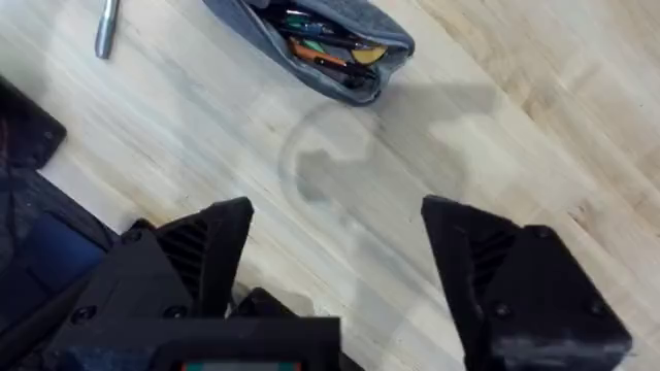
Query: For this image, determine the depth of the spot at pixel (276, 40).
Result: 34.9cm
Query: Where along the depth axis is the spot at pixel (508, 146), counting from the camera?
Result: 44.0cm
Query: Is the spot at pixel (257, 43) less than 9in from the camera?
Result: no
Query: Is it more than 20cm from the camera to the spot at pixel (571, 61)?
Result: yes
